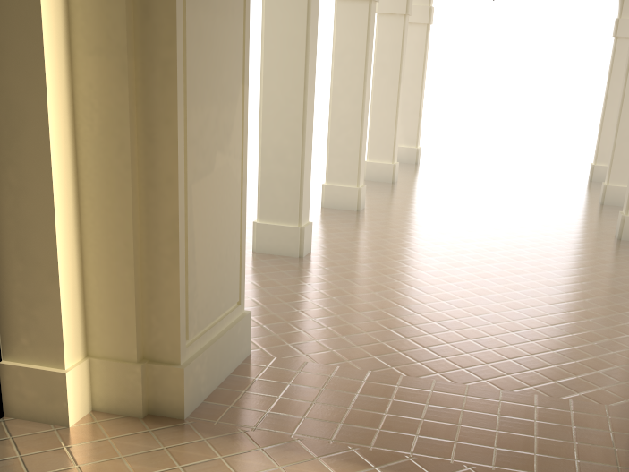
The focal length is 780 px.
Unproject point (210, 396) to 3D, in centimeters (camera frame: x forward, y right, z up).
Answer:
(635, -85, -130)

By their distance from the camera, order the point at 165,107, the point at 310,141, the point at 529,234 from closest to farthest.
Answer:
the point at 165,107, the point at 310,141, the point at 529,234

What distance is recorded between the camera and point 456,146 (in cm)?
2721

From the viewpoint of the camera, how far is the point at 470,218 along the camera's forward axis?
47.7ft

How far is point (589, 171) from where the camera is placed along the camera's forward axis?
22.7 metres

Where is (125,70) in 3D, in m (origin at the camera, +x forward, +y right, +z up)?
(5.41, -1.23, 1.06)

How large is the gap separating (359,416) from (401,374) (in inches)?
39.3

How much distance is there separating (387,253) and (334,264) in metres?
1.17

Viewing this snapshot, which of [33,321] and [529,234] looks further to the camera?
[529,234]

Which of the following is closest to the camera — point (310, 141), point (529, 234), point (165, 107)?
point (165, 107)

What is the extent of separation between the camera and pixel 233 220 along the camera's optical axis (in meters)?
6.72

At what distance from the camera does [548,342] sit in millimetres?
8043

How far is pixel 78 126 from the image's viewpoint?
18.3ft

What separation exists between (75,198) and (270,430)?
2.16 meters

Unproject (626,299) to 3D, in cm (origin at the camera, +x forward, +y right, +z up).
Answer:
(980, 400, -80)

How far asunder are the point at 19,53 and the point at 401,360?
4091mm

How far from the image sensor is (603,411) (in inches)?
252

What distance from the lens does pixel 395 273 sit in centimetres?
1044

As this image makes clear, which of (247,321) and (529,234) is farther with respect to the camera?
(529,234)

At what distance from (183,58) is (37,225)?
150 centimetres

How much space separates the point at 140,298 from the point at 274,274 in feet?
14.1

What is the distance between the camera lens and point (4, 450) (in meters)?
5.33

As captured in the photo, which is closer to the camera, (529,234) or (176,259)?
(176,259)
